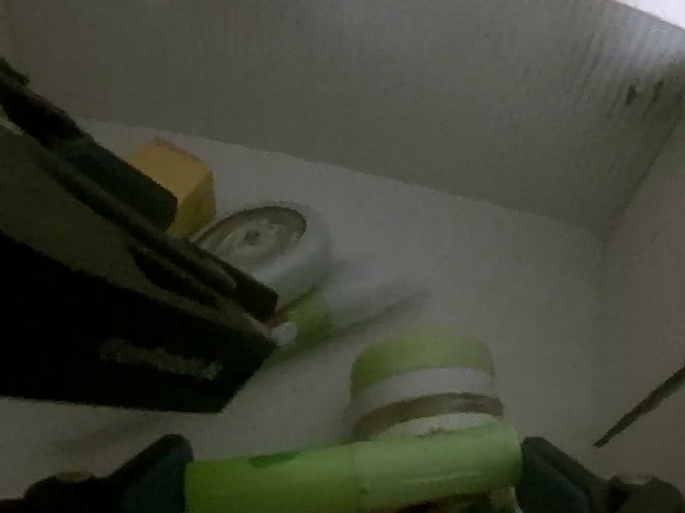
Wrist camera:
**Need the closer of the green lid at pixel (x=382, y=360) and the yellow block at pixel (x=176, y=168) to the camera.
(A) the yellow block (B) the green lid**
B

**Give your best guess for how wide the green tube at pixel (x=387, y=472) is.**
16 millimeters

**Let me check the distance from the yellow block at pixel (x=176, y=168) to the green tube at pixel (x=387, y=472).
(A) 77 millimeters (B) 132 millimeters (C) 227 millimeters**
B

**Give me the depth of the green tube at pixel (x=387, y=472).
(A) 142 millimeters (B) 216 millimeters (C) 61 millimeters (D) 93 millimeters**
A

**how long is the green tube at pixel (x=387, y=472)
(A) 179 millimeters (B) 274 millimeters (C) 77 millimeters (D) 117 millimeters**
C

